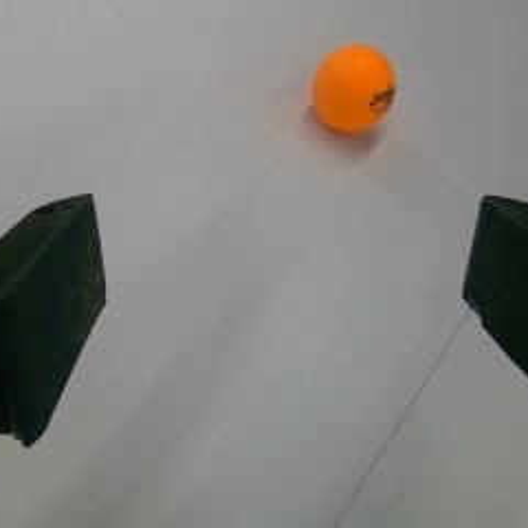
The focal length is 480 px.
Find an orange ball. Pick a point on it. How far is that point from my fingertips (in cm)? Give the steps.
Where the fingertips would meet: at (276, 243), depth ≈ 10.8 cm
Orange ball: at (353, 78), depth ≈ 21.6 cm
Ahead = object depth - fingertip depth = 21.6 - 10.8 = 10.8 cm
Right of the fingertips ≈ 4.0 cm
Down from the fingertips ≈ -8.0 cm
Straight-line distance = sqrt(ahead^2 + right^2 + down^2) = sqrt(10.8^2 + 4.0^2 + (-8.0)^2) = 14.0 cm
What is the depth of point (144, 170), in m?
0.21
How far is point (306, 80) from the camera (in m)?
0.26
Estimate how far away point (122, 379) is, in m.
0.17
